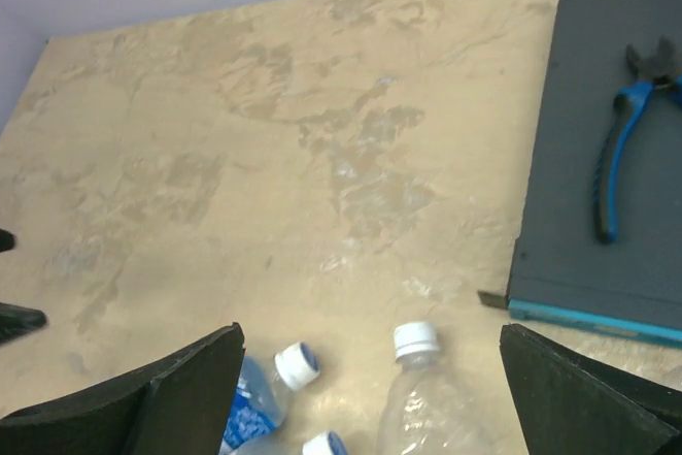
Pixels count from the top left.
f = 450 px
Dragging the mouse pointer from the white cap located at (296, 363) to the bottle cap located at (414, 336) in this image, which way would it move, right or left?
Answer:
Right
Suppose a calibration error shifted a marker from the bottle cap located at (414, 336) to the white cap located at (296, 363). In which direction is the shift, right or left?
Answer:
Left
